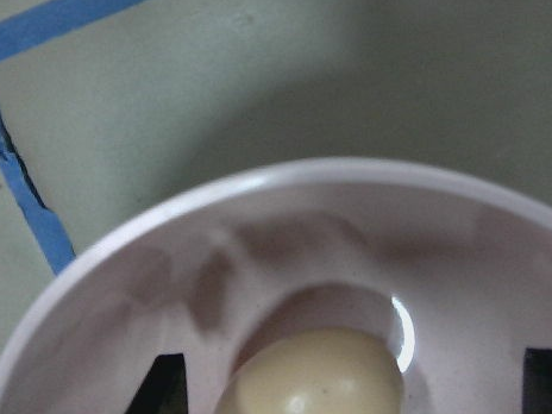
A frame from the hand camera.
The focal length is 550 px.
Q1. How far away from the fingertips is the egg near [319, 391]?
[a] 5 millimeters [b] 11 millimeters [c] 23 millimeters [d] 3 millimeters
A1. [c]

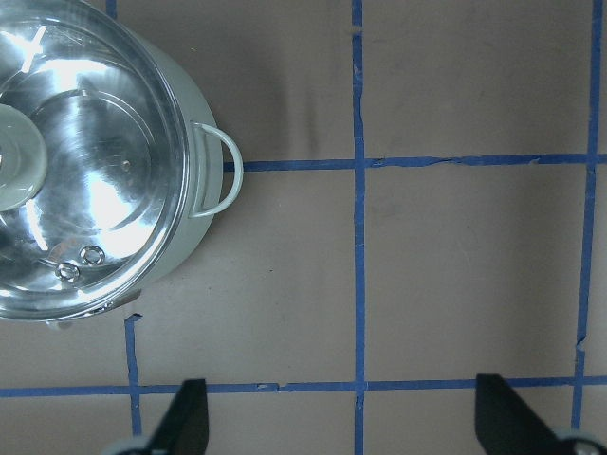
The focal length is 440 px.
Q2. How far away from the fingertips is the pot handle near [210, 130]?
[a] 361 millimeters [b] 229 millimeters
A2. [b]

